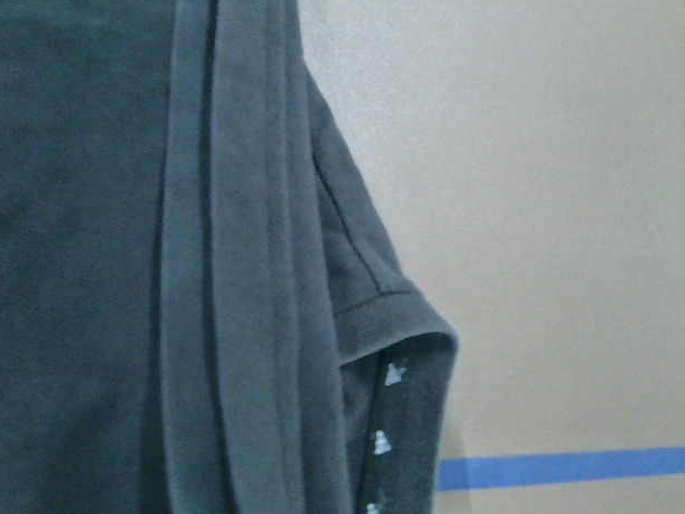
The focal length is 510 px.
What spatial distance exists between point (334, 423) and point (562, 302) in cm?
10.3

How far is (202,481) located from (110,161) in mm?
94

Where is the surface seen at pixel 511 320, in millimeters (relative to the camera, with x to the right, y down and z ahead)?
(61, 23, 186)

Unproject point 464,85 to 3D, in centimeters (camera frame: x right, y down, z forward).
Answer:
(4.9, -6.8, 20.4)

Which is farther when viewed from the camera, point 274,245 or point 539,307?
point 539,307

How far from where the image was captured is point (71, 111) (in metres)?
0.15

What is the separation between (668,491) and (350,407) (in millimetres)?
133

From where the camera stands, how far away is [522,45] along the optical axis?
8.59 inches

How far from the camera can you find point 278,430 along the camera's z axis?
144 millimetres

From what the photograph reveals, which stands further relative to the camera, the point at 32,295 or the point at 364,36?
the point at 364,36

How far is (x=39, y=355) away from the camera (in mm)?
134

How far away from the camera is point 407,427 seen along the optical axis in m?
0.16

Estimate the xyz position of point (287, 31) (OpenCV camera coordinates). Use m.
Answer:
(-0.018, -0.076, 0.172)

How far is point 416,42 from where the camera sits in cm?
20.1

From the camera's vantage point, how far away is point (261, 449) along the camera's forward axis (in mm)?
141

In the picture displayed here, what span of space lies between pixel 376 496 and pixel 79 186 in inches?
4.93

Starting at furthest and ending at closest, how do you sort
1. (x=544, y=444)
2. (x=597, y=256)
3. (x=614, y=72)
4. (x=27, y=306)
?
(x=614, y=72) > (x=597, y=256) > (x=544, y=444) > (x=27, y=306)

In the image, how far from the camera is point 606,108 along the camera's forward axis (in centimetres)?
22.6

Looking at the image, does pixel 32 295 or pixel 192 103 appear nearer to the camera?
pixel 32 295

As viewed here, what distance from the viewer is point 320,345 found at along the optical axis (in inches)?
5.96

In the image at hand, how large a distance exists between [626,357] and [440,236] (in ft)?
0.29

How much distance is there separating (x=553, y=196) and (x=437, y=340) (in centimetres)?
8.6

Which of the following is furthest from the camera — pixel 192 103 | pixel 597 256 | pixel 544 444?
pixel 597 256
